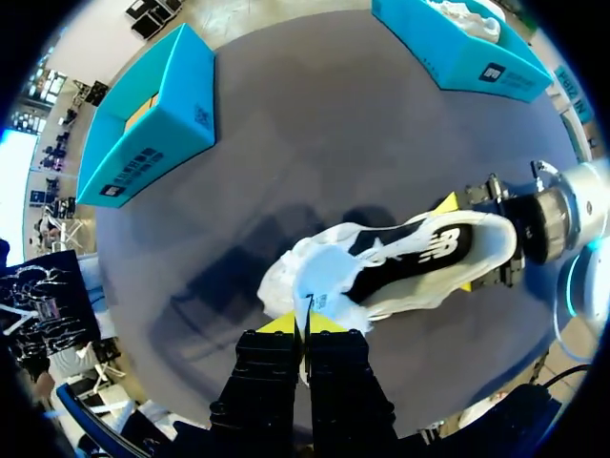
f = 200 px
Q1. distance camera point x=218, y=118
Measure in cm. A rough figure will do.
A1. Estimated at 30 cm.

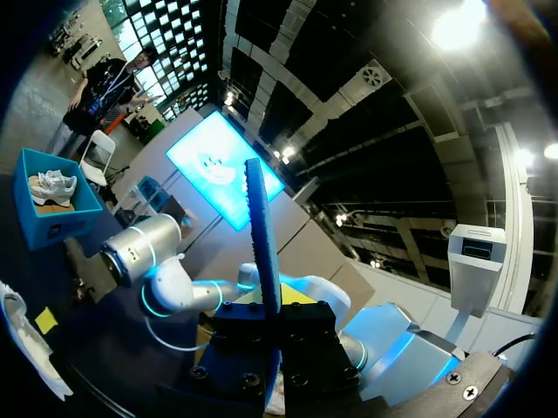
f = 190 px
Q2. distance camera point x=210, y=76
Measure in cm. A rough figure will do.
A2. Estimated at 600 cm.

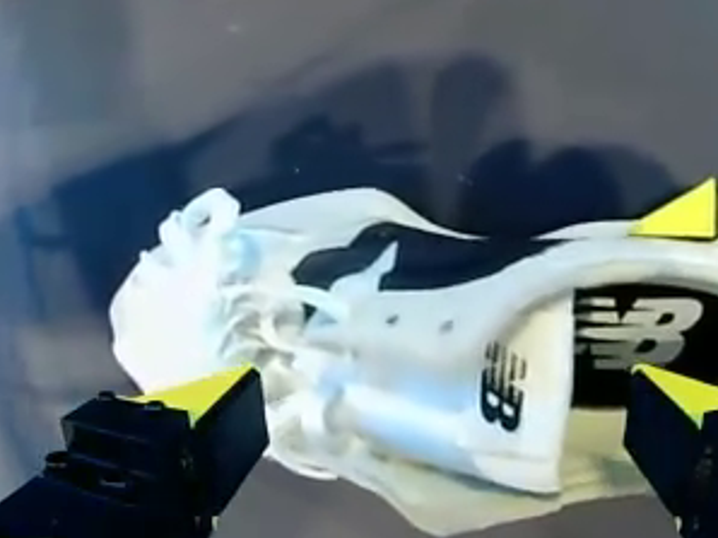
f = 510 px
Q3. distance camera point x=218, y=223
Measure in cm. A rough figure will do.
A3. Estimated at 18 cm.

